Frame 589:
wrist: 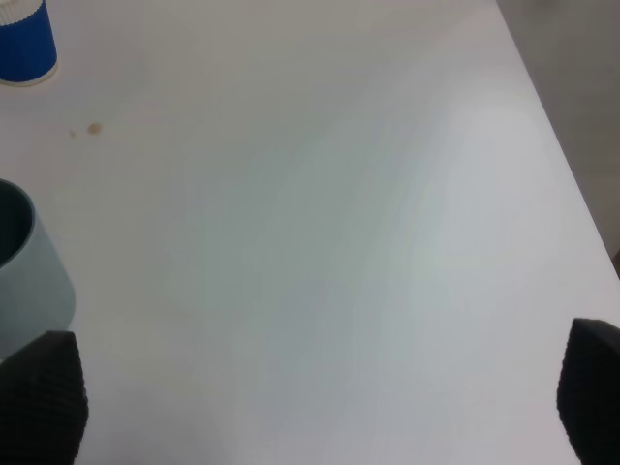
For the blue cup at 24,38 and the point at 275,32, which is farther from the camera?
The point at 275,32
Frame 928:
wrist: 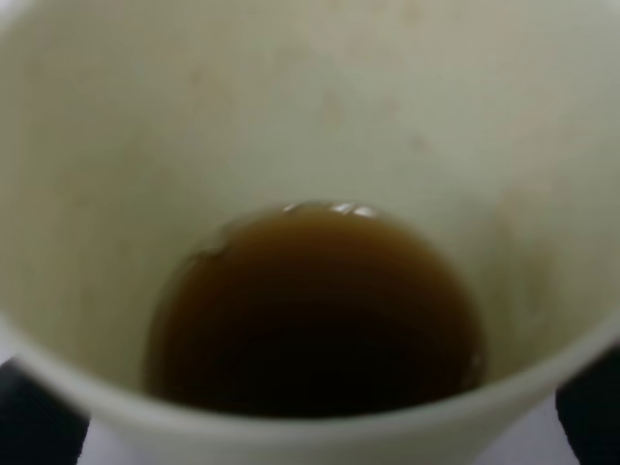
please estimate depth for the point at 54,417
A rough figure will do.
Around 10 centimetres
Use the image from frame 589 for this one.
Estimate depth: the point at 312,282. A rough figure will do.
Around 41 centimetres
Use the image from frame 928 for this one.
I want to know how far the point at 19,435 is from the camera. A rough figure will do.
Around 9 centimetres
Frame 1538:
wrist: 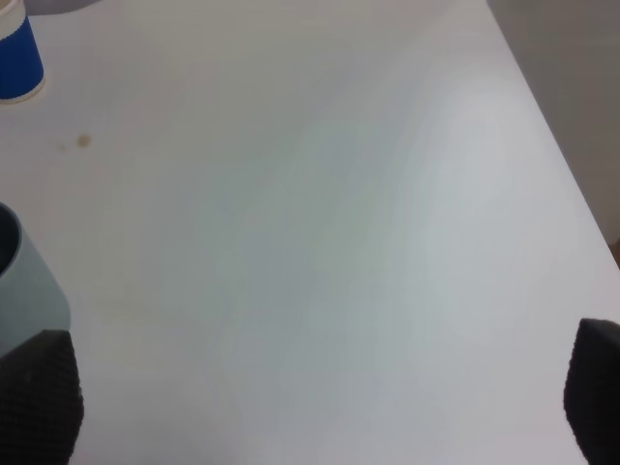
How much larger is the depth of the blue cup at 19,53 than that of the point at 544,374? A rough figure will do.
Around 11 centimetres
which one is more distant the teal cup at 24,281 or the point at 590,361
The teal cup at 24,281
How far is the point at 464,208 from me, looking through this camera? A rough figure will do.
Around 45 centimetres
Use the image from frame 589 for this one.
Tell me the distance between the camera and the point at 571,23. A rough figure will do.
Around 79 centimetres
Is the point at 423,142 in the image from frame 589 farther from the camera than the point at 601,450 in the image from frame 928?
Yep
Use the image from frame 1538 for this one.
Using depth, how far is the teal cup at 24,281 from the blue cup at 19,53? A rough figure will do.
Around 23 centimetres
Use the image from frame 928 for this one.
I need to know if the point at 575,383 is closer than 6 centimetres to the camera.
Nope
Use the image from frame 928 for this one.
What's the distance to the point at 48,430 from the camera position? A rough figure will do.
Around 10 centimetres
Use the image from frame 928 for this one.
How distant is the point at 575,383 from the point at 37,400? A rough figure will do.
Around 10 centimetres
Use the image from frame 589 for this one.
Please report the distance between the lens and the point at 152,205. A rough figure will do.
Around 44 centimetres
